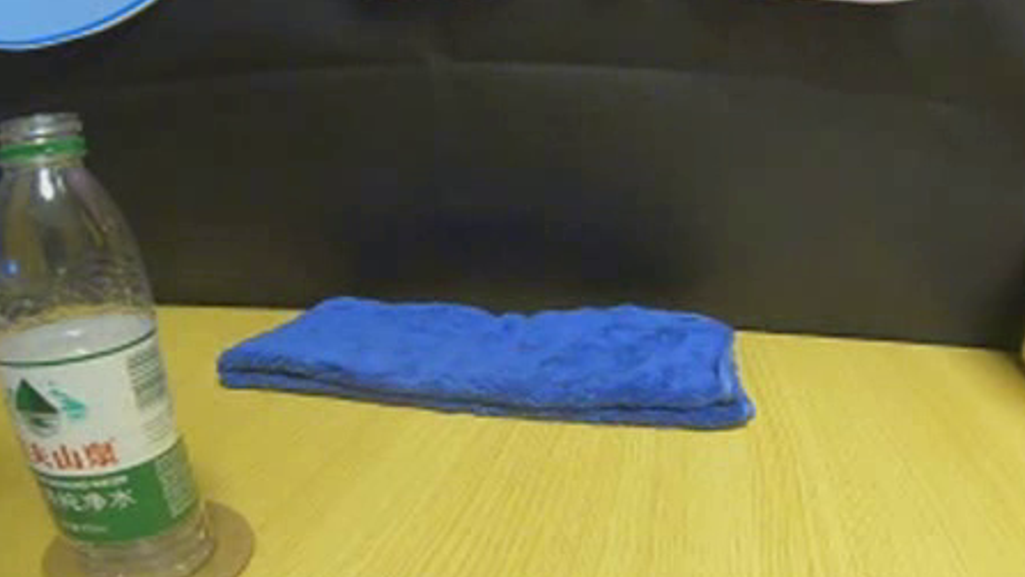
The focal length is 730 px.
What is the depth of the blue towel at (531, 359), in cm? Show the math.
Physical span ~ 35.4 cm
Opposite edges: (241, 343), (736, 371)
Span in pixels = sqrt((736 - 241)**2 + (371 - 343)**2) = 496 px
Distance from the camera = focal length * physical span / span in pixels = 730 * 35.4 / 496 = 52.1 cm
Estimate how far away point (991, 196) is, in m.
0.447
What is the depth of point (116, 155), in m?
0.572
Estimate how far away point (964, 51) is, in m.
0.382
